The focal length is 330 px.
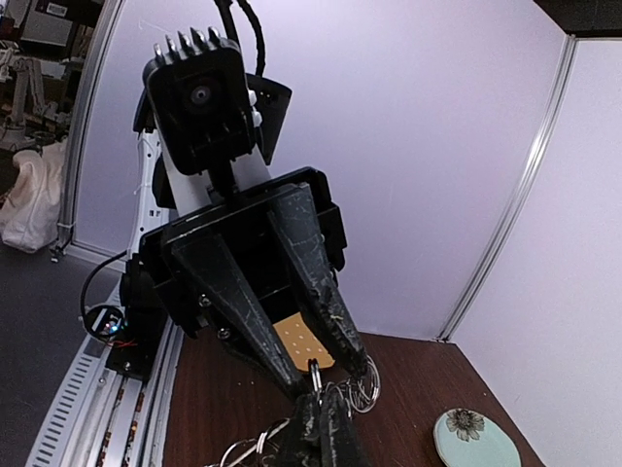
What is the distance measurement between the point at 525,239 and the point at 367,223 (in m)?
0.421

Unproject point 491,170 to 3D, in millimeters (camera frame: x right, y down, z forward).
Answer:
(437, -148, 731)

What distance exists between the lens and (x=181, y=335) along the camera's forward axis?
0.517m

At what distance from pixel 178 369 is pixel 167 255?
1.316ft

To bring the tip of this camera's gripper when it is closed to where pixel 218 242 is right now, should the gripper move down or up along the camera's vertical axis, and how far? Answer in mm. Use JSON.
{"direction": "up", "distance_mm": 50}

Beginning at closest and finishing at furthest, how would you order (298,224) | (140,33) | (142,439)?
1. (298,224)
2. (142,439)
3. (140,33)

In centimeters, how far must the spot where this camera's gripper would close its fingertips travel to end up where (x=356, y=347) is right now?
2.4

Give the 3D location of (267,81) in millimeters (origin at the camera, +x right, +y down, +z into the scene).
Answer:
(-32, -99, 204)

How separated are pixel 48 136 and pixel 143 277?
920 millimetres

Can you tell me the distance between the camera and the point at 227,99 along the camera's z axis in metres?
0.114

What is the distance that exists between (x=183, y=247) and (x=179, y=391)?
388 mm

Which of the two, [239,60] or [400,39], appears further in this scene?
[400,39]

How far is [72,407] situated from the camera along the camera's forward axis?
0.976 feet

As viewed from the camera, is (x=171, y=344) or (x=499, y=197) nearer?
(x=171, y=344)

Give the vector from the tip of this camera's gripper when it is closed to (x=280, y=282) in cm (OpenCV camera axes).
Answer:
(-1.9, -2.8, 7.4)

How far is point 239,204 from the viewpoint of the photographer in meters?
0.150

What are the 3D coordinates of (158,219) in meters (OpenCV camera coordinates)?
(-0.215, -0.016, 0.421)

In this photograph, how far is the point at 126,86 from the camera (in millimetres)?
514

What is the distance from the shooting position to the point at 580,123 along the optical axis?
1.990 ft

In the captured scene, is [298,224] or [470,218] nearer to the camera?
[298,224]

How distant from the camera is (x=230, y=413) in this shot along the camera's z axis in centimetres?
41.2

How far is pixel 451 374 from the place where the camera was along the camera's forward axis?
0.684 metres

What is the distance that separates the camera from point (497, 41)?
602mm

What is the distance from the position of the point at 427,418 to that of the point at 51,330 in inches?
26.04

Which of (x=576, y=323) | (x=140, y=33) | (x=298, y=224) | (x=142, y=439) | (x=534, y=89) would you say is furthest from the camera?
(x=534, y=89)

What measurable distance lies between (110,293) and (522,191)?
982mm

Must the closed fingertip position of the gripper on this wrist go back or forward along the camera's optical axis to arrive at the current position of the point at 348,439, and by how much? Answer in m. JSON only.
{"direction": "back", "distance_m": 0.026}
